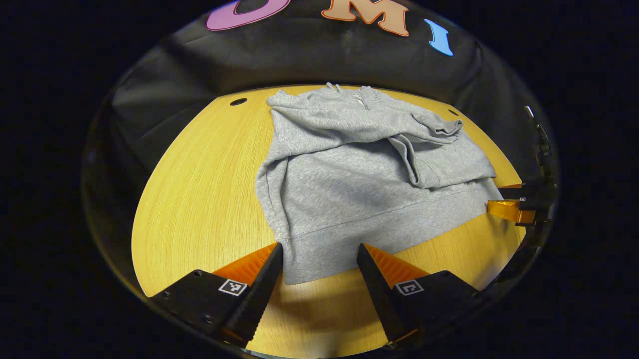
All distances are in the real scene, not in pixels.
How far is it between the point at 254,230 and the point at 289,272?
6.5cm

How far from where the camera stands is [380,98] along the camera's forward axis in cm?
38.1

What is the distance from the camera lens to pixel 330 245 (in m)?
0.150

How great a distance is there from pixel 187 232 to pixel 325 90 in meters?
0.457

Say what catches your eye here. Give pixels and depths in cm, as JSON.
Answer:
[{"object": "yellow wooden table", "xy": [199, 199], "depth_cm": 18.0}]

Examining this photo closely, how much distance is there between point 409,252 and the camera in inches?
5.83

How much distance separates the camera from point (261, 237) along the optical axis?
157 mm

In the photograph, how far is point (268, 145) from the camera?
9.58 inches

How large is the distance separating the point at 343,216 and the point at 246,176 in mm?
141

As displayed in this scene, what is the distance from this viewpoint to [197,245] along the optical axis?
0.142 metres

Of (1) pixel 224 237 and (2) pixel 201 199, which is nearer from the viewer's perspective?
(1) pixel 224 237

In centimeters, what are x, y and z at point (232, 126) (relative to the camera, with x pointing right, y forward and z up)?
(-18.4, 28.2, 13.6)

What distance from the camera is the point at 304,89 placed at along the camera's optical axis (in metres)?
0.419

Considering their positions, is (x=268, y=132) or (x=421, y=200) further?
(x=268, y=132)

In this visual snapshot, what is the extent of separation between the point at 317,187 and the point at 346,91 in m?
0.378

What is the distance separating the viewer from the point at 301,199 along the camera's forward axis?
0.593ft

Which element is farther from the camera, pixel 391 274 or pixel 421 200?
pixel 421 200

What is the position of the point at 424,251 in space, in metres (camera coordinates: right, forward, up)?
(0.126, 0.147, -0.094)
